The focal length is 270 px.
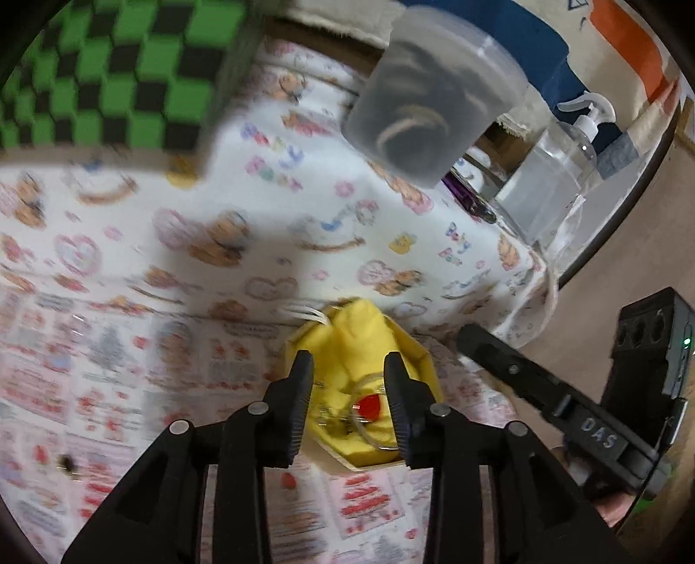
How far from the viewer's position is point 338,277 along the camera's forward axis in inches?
7.07

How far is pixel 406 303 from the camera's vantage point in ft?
0.761

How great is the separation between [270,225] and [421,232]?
0.090 metres

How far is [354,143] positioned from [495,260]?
148 mm

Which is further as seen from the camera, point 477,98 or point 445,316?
point 445,316

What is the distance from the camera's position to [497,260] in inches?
7.88

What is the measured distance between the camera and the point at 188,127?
62 millimetres

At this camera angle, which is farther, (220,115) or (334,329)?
(334,329)

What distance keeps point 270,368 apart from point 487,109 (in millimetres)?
227

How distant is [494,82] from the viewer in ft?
0.314

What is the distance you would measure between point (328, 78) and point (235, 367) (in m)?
0.228

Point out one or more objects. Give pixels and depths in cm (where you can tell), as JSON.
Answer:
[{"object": "red heart stone", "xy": [367, 407], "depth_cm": 18.0}, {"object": "clear pump bottle", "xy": [547, 178]}, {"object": "small silver ring", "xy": [323, 421]}]

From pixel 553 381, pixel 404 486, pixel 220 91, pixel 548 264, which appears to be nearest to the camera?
pixel 220 91

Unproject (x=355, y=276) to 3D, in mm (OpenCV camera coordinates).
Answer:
(7, -9, 185)

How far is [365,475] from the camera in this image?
0.159 metres

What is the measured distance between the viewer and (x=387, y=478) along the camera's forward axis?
0.535 feet

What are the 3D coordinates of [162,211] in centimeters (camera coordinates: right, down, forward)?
(-8.8, -3.8, 10.2)

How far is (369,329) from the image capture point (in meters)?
0.203
